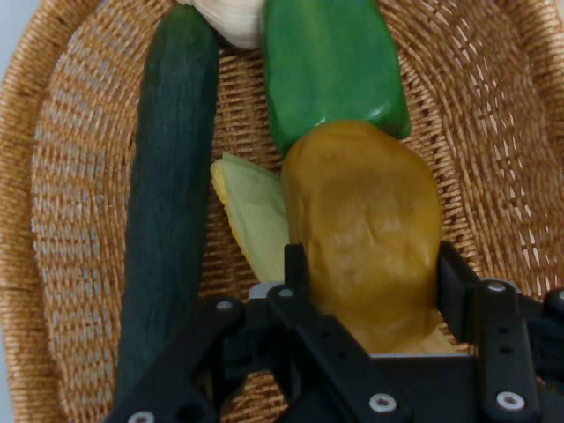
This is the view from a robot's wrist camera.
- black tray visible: 0
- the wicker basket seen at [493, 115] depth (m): 0.243
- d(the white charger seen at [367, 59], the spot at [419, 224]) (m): No white charger visible
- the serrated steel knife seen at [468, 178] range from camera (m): No serrated steel knife in this image
